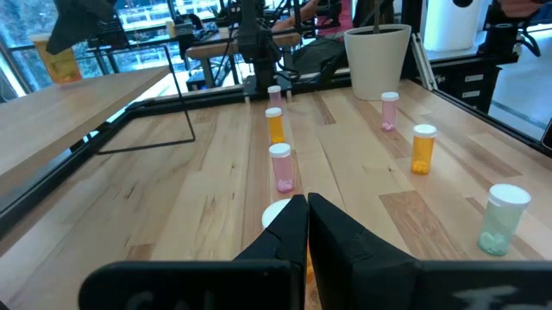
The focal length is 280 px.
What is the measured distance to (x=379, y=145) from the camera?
44.2 cm

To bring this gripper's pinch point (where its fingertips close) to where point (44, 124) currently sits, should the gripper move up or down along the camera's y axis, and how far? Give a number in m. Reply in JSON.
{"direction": "up", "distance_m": 0.051}

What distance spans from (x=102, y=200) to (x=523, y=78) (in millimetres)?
4118

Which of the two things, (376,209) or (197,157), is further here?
(197,157)

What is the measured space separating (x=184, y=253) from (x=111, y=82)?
283mm

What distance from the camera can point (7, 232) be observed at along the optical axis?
1.220 ft

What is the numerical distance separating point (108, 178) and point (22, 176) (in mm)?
297

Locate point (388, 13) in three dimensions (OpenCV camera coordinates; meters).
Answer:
(0.262, -0.345, 0.661)

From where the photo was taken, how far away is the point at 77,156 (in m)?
0.528

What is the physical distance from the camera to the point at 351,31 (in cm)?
63.2

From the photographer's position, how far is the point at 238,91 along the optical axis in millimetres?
767

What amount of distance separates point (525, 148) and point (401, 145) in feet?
0.520

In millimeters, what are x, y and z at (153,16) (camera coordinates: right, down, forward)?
(-1605, -1800, 3532)

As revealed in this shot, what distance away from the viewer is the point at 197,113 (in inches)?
27.64

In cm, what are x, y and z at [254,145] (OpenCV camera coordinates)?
(-4.5, -2.2, 50.4)

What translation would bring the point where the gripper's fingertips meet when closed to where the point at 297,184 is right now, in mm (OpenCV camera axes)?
(15, 18, 271)

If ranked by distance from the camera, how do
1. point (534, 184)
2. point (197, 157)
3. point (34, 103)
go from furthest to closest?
point (197, 157), point (34, 103), point (534, 184)

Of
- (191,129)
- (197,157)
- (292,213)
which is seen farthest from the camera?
(191,129)

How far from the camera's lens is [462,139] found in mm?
423

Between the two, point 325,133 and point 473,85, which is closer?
point 325,133

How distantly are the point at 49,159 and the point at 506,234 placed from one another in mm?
378

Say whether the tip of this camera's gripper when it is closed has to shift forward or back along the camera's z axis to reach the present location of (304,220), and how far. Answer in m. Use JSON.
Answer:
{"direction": "back", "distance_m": 0.029}

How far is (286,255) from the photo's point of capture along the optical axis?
6.1cm

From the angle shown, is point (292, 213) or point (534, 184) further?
point (534, 184)

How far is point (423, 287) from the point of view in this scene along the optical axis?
3.6cm

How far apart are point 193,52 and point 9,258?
73.39 inches

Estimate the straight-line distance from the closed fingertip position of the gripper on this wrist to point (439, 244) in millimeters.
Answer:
222
